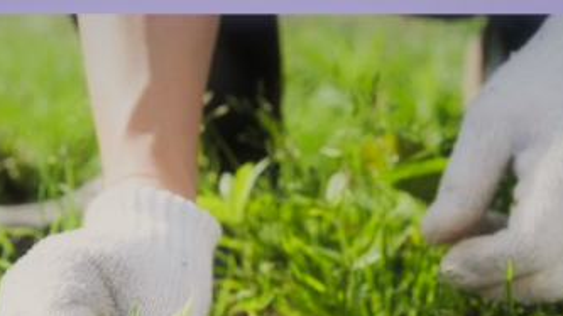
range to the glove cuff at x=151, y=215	0.900m
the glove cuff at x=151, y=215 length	0.070m
